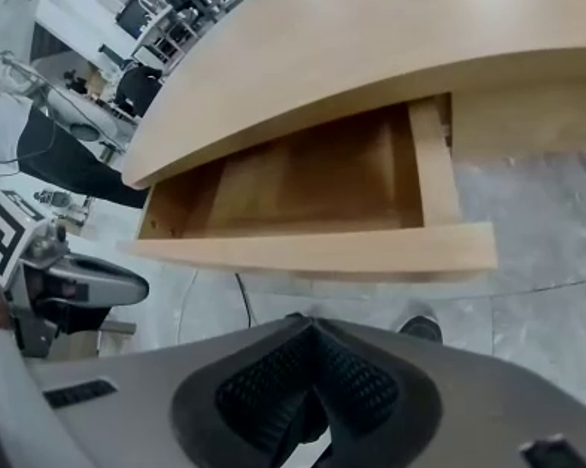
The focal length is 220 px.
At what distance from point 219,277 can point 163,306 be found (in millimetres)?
456

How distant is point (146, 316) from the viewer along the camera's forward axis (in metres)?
1.114

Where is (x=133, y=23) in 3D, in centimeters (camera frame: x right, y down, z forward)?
(-242.3, -294.0, 203.0)

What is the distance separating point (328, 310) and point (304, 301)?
0.246 ft

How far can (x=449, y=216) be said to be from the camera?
100 mm

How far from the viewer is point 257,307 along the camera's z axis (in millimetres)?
699

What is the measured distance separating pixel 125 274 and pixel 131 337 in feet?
4.332

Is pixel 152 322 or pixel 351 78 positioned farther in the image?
pixel 152 322

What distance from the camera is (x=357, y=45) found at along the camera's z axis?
0.099m

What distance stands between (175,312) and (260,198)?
3.146 ft

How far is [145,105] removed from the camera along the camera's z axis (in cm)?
189.1

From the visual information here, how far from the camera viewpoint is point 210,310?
832 millimetres

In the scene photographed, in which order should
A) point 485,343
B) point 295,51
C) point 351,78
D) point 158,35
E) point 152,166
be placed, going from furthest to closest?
1. point 158,35
2. point 485,343
3. point 152,166
4. point 295,51
5. point 351,78

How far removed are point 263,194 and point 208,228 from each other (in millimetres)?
103

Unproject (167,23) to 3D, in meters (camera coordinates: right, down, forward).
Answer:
(-1.720, -2.675, 1.978)

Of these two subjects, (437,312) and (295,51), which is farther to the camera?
(437,312)

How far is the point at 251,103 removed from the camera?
5.43 inches

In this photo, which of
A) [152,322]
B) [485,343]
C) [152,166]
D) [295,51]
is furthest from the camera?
[152,322]

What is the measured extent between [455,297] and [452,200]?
43.8 centimetres

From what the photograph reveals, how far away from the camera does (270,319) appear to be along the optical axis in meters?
0.653

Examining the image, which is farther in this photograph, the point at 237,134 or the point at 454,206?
the point at 237,134

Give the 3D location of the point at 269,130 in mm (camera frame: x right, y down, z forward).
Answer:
(-16, -64, 131)

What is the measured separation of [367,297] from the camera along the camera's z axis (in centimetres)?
52.1
